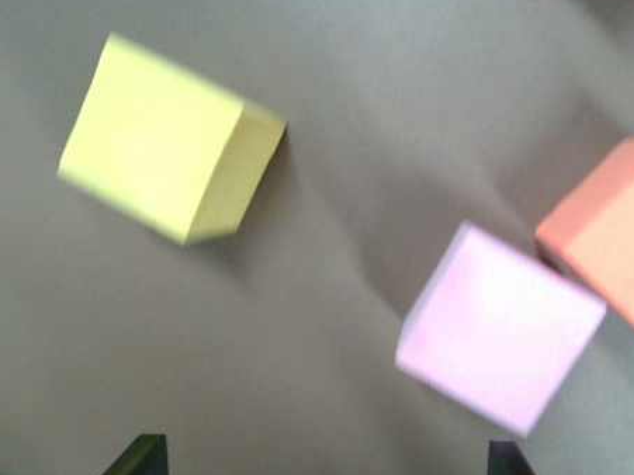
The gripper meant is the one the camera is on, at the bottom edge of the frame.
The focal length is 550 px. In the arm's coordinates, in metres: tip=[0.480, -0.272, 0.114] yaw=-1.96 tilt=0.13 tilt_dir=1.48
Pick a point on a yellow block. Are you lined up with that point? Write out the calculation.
Yellow block: pixel (169, 145)
Where the gripper would land: (371, 352)
Error right in the image ~ -0.074 m
Error up in the image ~ 0.103 m
Image right, in the arm's axes = (cos(yaw), sin(yaw)) = (cos(-1.96), sin(-1.96)) = (-0.379, -0.925)
Image up, in the arm's axes = (-sin(yaw), cos(yaw)) = (0.925, -0.379)
Move = error right * image right + error up * image up = -0.074 * (-0.379, -0.925) + 0.103 * (0.925, -0.379) = (0.123, 0.029) m
New position = tip + move = (0.480, -0.272) + (0.123, 0.029) = (0.603, -0.243) m
Length of the move = sqrt(0.123**2 + 0.029**2) = 0.126 m
Lined up (within 0.02 m)? 0.126 >= 0.02, so no
